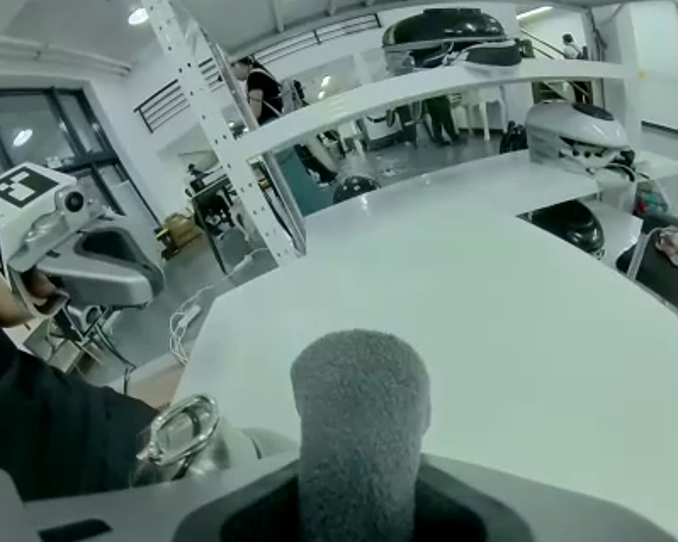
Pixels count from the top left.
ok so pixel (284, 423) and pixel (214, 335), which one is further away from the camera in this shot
pixel (214, 335)
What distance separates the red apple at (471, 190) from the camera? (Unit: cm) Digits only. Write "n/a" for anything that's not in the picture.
n/a
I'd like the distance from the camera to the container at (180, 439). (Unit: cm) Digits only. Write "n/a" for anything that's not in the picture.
7.2
